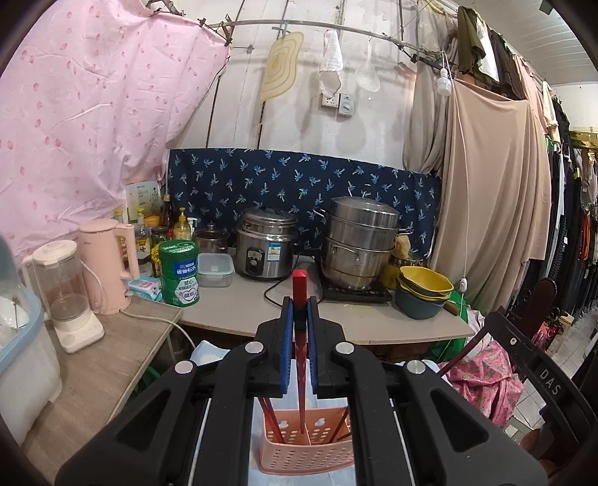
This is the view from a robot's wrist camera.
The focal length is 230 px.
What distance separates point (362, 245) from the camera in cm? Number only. 76.3
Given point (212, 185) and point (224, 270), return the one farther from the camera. point (212, 185)
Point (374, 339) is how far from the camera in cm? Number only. 63.0
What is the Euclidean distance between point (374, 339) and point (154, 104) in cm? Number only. 120.6
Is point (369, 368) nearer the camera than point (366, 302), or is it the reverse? point (369, 368)
